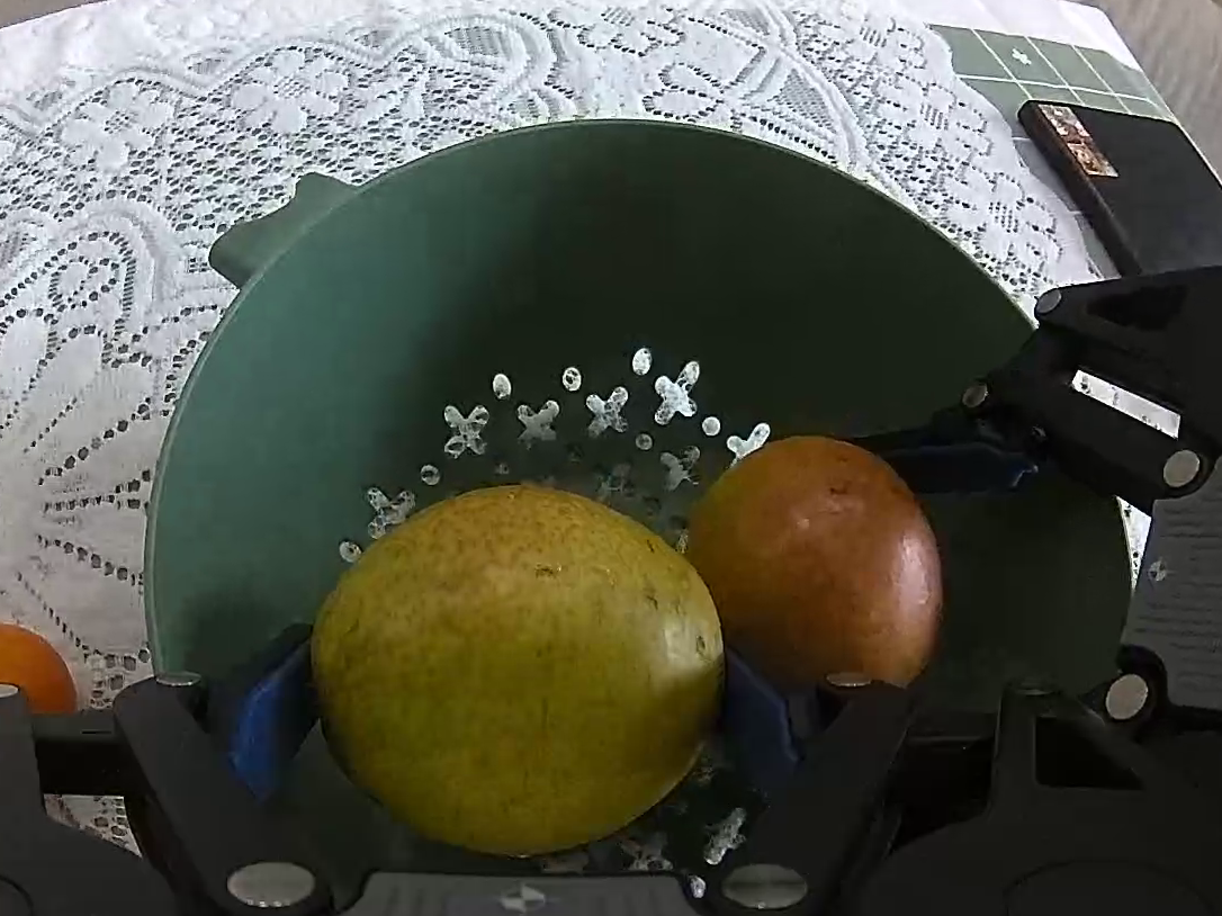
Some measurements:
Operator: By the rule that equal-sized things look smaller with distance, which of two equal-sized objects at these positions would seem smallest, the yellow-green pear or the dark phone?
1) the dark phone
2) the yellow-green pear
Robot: 1
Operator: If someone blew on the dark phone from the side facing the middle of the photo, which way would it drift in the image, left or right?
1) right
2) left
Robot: 1
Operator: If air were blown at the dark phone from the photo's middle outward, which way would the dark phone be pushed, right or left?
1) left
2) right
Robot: 2
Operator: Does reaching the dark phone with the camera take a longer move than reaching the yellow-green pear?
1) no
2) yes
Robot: 2
